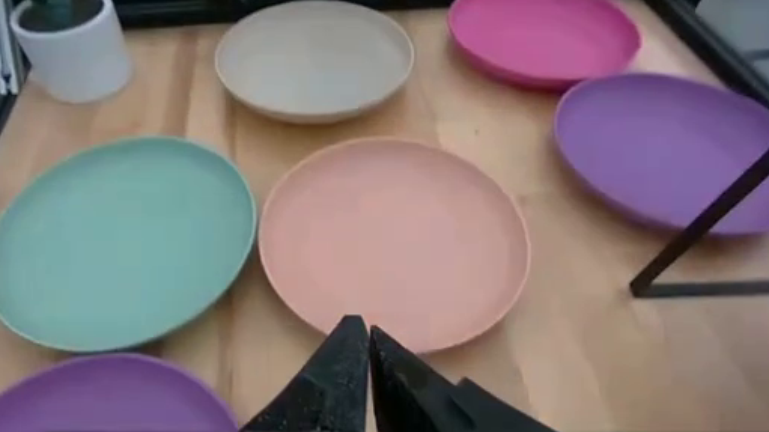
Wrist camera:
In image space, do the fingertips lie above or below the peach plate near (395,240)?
below
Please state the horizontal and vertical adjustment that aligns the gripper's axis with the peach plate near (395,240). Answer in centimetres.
5.3 cm right, then 6.9 cm down
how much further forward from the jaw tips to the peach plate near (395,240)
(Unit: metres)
0.262 m
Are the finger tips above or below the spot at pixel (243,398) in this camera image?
above
